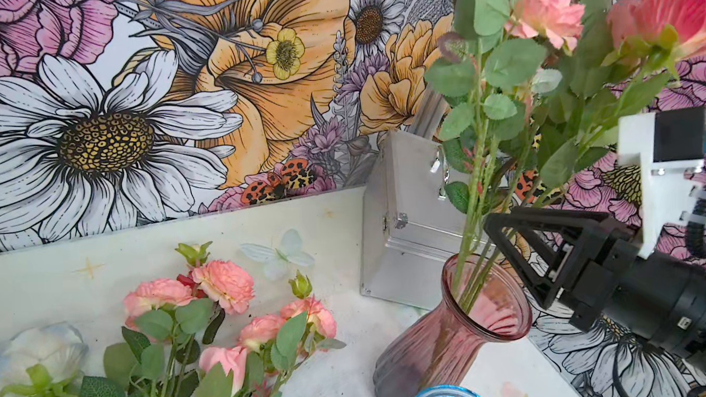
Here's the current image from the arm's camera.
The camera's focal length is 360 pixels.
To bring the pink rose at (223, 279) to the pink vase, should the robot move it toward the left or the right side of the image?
right
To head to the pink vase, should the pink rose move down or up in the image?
down
